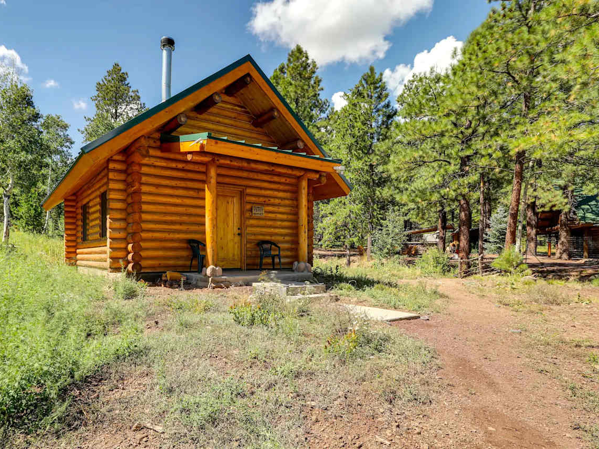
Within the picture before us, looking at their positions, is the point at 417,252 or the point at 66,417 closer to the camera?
the point at 66,417

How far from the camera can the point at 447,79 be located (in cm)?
1486

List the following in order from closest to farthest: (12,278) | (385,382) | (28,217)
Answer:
(385,382) < (12,278) < (28,217)

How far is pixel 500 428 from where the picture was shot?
2875 millimetres

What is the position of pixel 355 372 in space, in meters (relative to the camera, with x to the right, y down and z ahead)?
(0.61, 1.62, 3.62)

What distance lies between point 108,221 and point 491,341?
853cm

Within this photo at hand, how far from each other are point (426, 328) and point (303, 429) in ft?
12.0

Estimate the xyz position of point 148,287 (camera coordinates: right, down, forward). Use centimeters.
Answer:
(-349, 145, 775)

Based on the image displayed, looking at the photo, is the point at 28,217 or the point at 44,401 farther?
the point at 28,217

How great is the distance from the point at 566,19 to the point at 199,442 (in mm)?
13430

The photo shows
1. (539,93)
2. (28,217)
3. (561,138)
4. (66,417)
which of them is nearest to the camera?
(66,417)

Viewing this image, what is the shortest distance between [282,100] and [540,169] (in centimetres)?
1512

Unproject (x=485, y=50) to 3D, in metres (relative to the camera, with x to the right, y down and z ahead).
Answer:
(7.20, -6.74, 12.79)

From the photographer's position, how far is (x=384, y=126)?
22823mm

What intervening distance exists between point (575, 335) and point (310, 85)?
2484 cm

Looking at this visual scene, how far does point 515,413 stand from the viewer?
10.3 feet

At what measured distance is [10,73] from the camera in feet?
77.2

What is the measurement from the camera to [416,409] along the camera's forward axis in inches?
122

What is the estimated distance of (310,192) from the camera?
11.8m

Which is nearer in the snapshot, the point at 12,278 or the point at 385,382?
the point at 385,382

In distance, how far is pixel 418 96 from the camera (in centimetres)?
1623

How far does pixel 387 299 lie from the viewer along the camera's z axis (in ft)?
24.5

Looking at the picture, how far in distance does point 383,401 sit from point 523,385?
1808 mm
